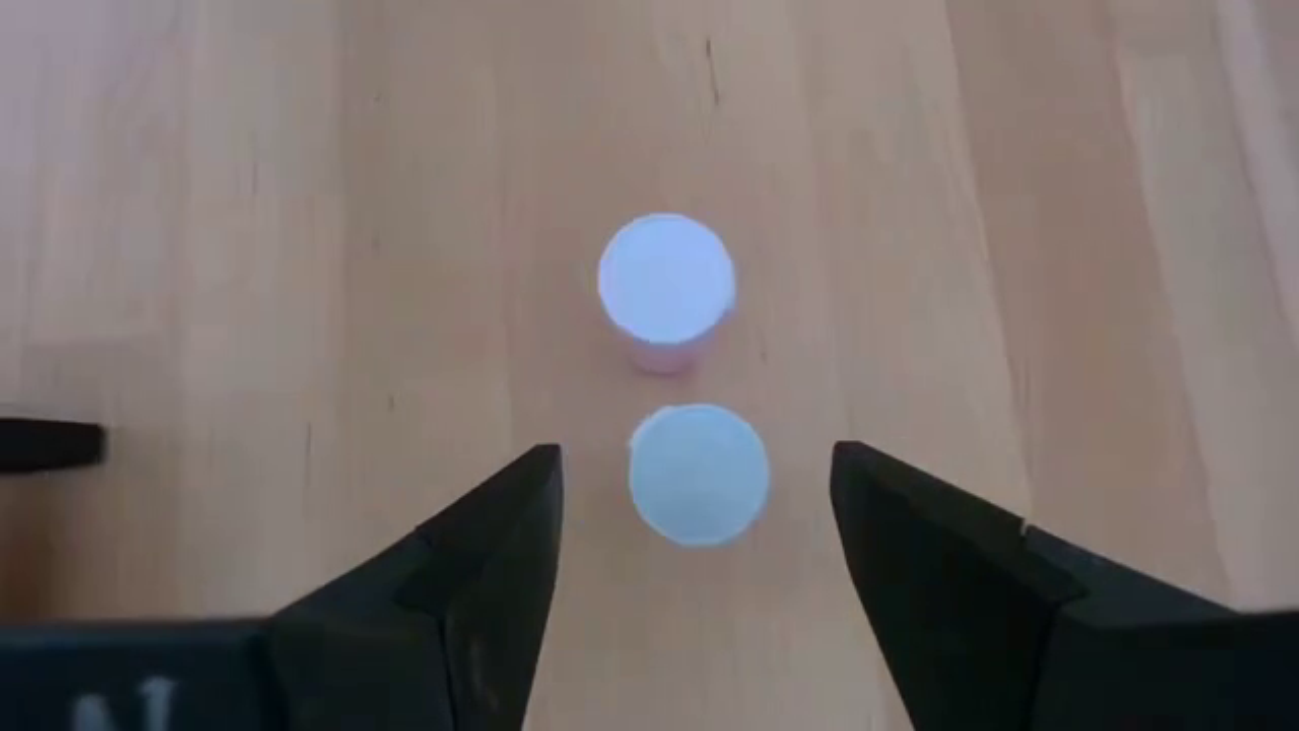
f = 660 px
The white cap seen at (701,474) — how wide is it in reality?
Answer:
About 2.5 centimeters, judging by the image.
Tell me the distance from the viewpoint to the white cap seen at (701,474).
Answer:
It's about 12.1 centimeters away.
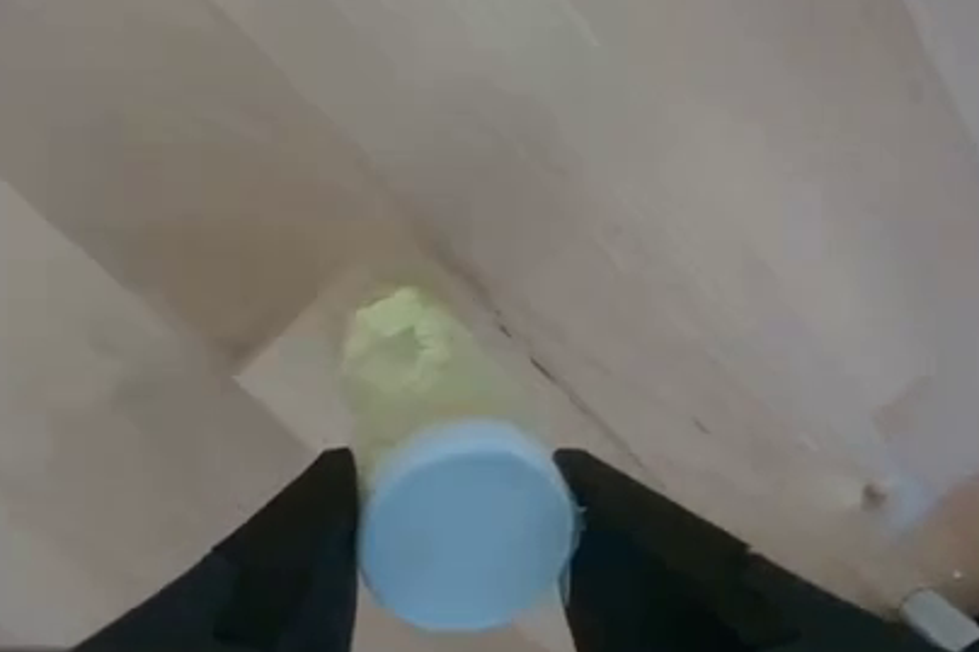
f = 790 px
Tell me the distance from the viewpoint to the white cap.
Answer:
It's about 8.8 centimeters away.
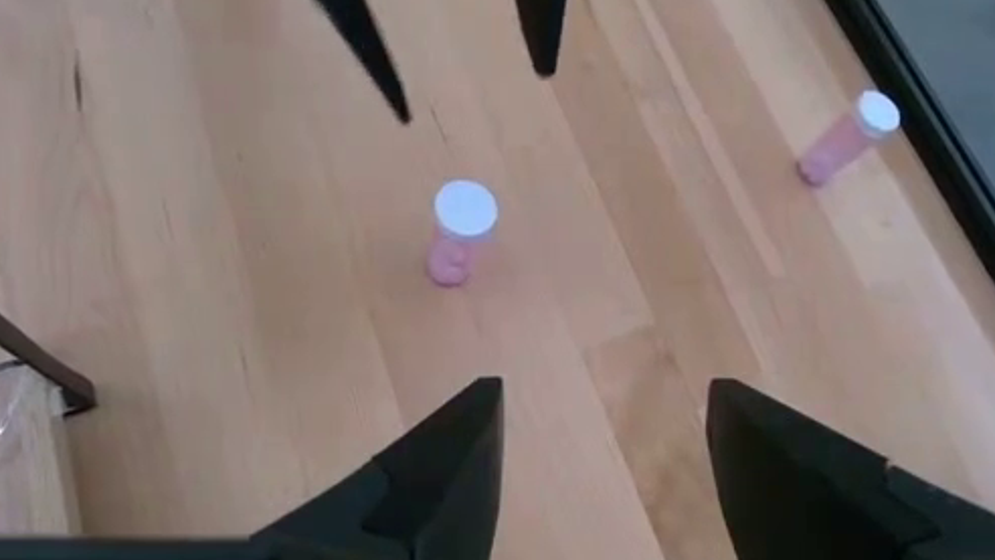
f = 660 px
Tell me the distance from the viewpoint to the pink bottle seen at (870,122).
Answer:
It's about 35.5 centimeters away.
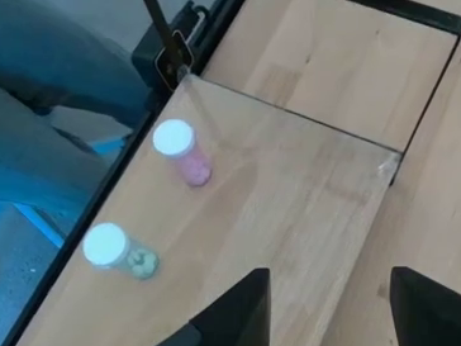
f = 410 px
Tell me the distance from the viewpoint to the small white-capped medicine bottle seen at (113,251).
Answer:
It's about 24.6 centimeters away.
